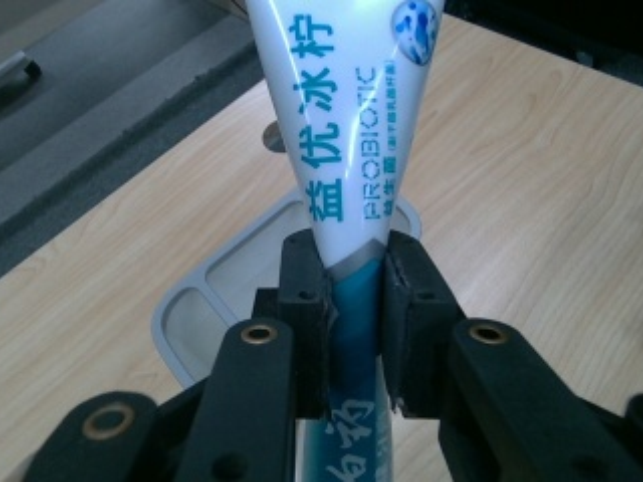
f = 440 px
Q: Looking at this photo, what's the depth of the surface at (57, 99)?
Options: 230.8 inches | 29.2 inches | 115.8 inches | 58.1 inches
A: 58.1 inches
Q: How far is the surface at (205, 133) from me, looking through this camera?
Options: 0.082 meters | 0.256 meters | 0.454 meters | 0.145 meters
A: 0.454 meters
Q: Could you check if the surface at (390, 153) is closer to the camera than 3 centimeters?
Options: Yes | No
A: No
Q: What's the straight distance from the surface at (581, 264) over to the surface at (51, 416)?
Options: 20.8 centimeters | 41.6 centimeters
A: 41.6 centimeters
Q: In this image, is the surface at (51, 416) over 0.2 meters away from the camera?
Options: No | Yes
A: Yes
